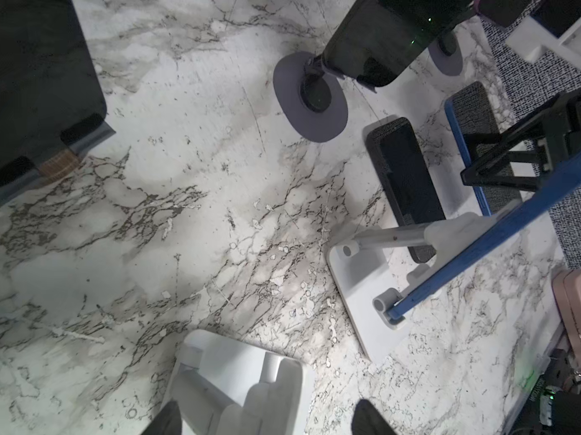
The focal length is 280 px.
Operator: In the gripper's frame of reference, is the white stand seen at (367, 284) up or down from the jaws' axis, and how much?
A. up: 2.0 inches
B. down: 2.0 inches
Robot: B.
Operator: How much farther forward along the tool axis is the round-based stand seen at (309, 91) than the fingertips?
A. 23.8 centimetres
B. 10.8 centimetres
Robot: A.
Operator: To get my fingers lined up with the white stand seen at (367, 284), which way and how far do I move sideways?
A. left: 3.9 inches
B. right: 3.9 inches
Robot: B.
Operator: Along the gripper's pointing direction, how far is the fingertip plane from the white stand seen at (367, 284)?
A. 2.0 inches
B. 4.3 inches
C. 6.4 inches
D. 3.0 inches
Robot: C.
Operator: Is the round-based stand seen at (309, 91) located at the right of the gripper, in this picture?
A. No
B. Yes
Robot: B.
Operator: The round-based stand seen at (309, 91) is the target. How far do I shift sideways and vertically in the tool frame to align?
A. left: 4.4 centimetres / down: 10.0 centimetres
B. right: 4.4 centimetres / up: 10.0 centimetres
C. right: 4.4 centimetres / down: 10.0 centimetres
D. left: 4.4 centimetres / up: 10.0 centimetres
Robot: B.
